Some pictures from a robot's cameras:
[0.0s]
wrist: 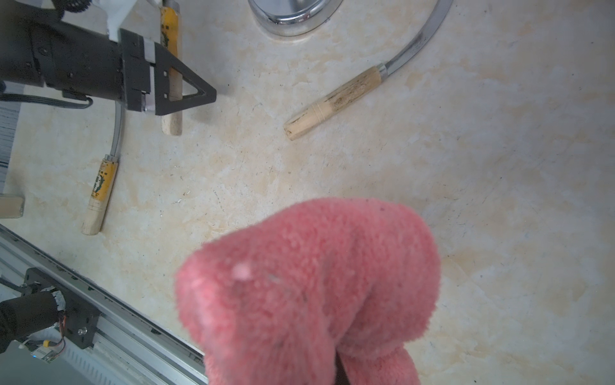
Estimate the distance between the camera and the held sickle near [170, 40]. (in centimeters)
23.5 centimeters

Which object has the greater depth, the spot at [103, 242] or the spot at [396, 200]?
The spot at [103, 242]

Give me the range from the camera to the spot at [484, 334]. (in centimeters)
23.2 centimeters

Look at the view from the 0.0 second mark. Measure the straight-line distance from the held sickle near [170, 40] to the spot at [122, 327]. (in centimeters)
42.9 centimeters

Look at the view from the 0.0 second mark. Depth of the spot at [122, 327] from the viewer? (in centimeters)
37.7 centimeters

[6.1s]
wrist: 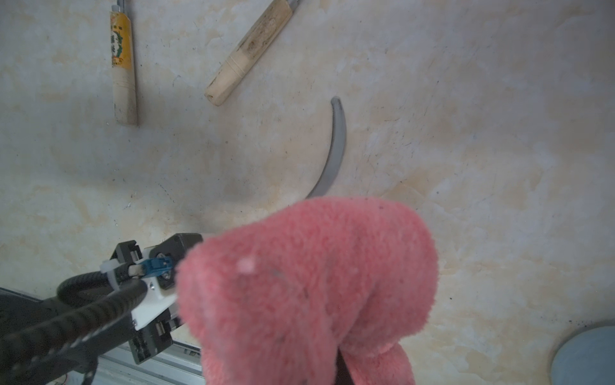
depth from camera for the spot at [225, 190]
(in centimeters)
28.6 centimeters

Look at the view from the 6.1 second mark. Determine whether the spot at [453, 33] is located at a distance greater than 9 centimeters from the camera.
Yes

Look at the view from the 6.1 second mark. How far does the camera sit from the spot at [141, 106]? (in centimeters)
30.2 centimeters

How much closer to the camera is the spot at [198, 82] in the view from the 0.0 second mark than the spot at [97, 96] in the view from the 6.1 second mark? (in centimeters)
5.5 centimeters

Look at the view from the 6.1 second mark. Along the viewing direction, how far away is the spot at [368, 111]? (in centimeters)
22.8 centimeters

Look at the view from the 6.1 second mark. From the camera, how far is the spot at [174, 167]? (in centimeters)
30.1 centimeters

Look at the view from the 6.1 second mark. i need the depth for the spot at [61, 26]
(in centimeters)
32.1 centimeters

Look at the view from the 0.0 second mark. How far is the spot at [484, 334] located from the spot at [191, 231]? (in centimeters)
40.2 centimeters

